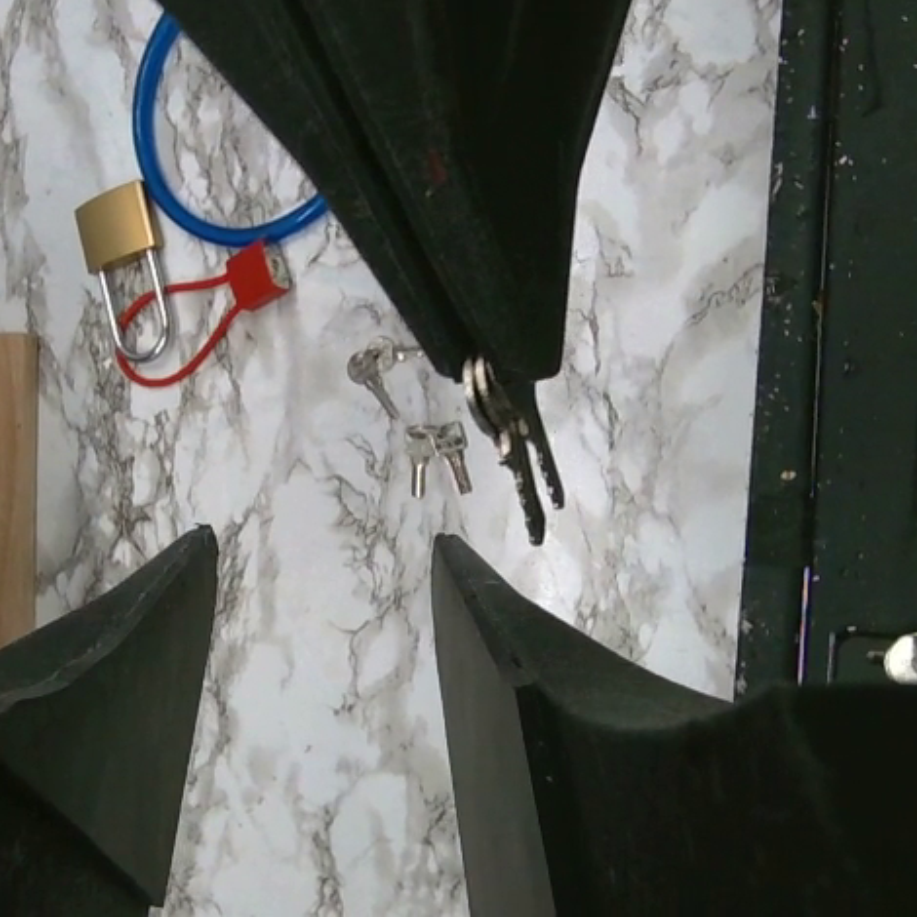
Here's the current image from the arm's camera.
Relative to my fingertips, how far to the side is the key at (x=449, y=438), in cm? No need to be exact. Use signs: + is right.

+6

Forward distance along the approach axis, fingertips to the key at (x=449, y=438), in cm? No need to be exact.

21

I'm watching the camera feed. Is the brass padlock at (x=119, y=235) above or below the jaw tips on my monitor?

above

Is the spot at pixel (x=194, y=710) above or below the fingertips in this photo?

below

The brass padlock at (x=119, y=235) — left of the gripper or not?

yes

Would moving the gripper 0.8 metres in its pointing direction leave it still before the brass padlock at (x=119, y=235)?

no

